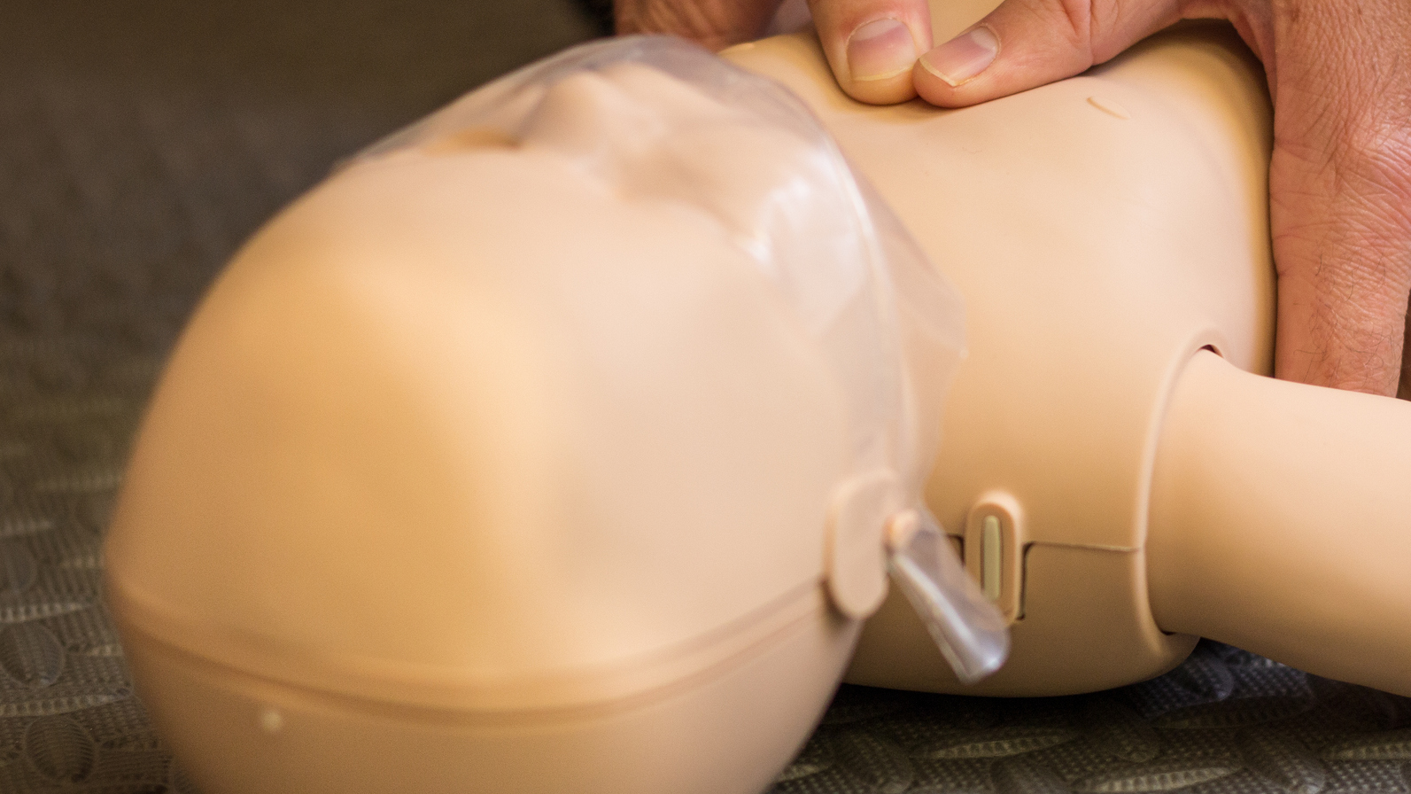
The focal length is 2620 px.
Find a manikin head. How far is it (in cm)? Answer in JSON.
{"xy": [534, 490], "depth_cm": 40.9}
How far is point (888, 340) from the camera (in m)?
0.457
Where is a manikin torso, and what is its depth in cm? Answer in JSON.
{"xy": [1063, 311], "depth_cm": 49.3}
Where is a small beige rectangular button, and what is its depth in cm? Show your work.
Position in the image: (996, 550)
Endpoints: (989, 492), (1006, 618)
Size in pixels = √((1006 - 989)² + (618 - 492)²) = 127 px
Actual size ≈ 2.4 cm
Distance = focal length · actual size / size in pixels = 2620 · 2.4 / 127 = 49.5 cm
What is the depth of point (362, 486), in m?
0.410
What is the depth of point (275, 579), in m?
0.412
